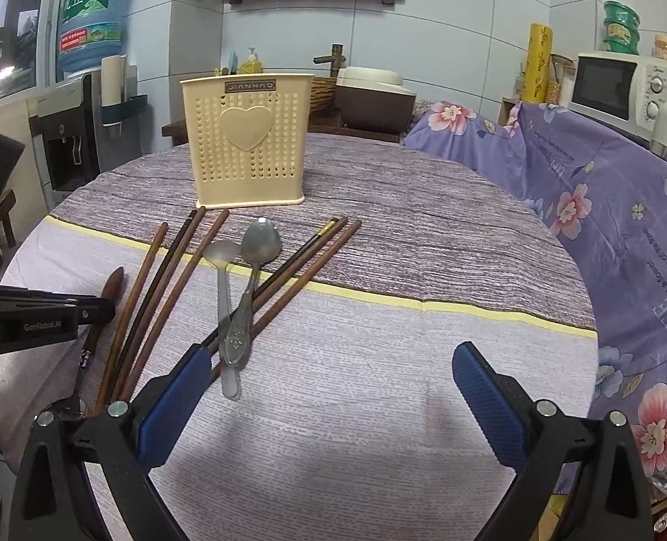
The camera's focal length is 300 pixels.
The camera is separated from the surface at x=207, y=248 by 10 inches.
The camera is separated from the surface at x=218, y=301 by 8 inches.
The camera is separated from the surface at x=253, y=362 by 7 inches.
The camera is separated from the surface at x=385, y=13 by 34 inches.
